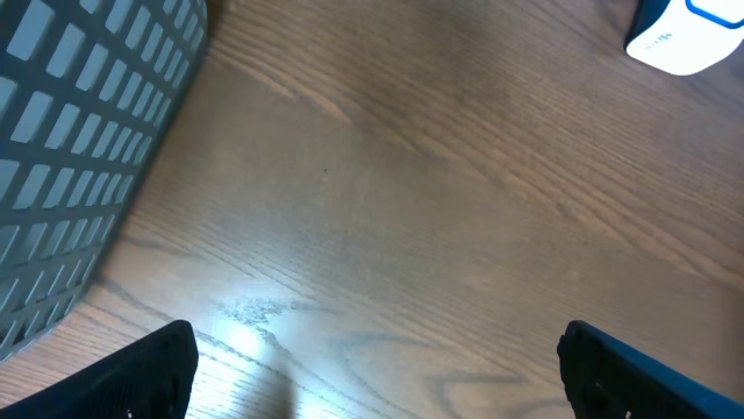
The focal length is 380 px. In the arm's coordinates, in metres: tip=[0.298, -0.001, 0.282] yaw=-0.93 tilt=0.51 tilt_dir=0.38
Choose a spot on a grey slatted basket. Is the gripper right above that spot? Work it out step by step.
Grey slatted basket: pixel (101, 57)
Spot straight below the gripper: (331, 253)
Gap right in the image ≈ -0.139 m
Gap up in the image ≈ 0.123 m
Image right, in the arm's axes = (cos(yaw), sin(yaw)) = (cos(-0.93), sin(-0.93)) = (0.598, -0.802)
Image up, in the arm's axes = (-sin(yaw), cos(yaw)) = (0.802, 0.598)
Move = gap right · image right + gap up · image up = -0.139 · (0.598, -0.802) + 0.123 · (0.802, 0.598) = (0.016, 0.185) m
Goal = tip + move = (0.298, -0.001) + (0.016, 0.185) = (0.314, 0.184) m
Distance to move = √(0.016² + 0.185²) = 0.186 m
Lined up (within 0.02 m)? 0.186 ≥ 0.02, so no
